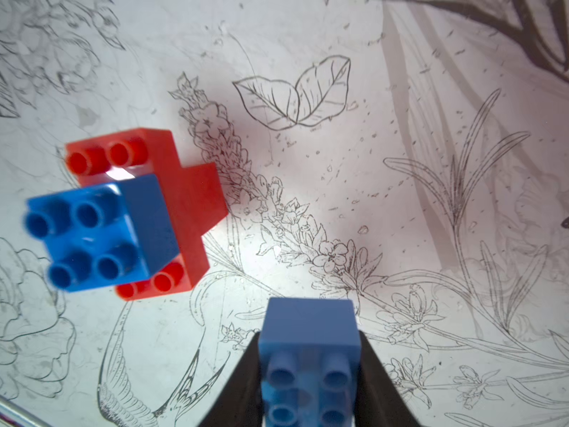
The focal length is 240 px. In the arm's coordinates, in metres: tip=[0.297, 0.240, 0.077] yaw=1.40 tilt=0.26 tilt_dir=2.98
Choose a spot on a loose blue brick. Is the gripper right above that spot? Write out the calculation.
Loose blue brick: pixel (310, 351)
Where the gripper would land: (310, 346)
Error right in the image ~ 0.001 m
Error up in the image ~ 0.014 m, ignoring height (the point only appears below the landing spot because of the viewpoint)
Image right, in the arm's axes = (cos(yaw), sin(yaw)) = (cos(1.40), sin(1.40)) = (0.170, 0.985)
Image up, in the arm's axes = (-sin(yaw), cos(yaw)) = (-0.985, 0.170)
Move = error right * image right + error up * image up = 0.001 * (0.170, 0.985) + 0.014 * (-0.985, 0.170) = (-0.014, 0.003) m
Target = tip + move = (0.297, 0.240) + (-0.014, 0.003) = (0.283, 0.243) m
Distance to move = sqrt((-0.014)**2 + 0.003**2) = 0.014 m
Lined up (within 0.02 m)? 0.014 < 0.02, so yes
